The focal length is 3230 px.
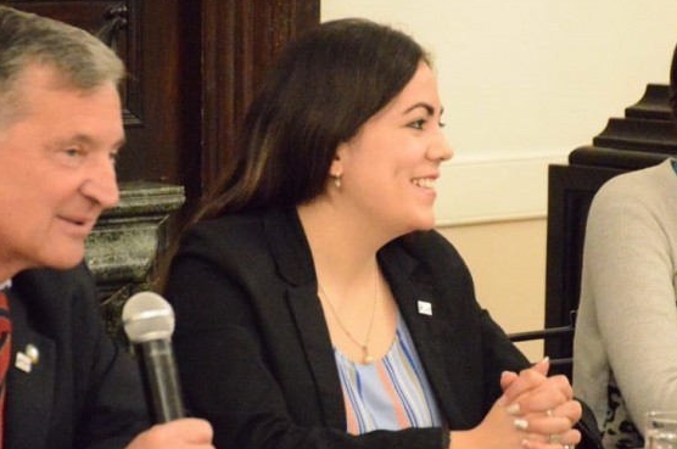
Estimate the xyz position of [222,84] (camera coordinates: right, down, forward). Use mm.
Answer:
(-252, -303, 7006)

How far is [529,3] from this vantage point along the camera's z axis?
853 cm

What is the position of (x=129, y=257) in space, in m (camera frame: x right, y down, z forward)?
(-0.43, 0.07, 6.67)

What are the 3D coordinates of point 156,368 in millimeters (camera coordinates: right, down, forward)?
(-185, 146, 3281)

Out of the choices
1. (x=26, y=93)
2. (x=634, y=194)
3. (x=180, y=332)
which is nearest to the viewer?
(x=26, y=93)

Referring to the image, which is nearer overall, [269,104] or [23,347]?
[23,347]

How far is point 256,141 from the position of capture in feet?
15.8

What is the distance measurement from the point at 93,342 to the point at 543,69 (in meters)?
4.78

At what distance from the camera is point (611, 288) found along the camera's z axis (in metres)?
5.10

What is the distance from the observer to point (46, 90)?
3.56 m

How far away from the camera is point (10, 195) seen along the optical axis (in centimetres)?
356

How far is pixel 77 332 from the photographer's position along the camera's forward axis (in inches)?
155

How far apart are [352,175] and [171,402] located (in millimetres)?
1444

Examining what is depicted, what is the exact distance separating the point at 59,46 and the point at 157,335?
468 mm

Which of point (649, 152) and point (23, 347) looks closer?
point (23, 347)

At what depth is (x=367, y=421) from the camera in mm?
4622

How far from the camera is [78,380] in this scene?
3.92 m

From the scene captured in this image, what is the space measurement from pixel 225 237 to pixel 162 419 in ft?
4.12

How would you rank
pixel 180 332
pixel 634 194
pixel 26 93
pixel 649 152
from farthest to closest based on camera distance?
pixel 649 152 → pixel 634 194 → pixel 180 332 → pixel 26 93

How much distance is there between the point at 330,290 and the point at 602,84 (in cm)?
422

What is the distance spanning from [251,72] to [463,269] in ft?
6.89

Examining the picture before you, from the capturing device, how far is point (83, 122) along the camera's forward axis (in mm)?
3598
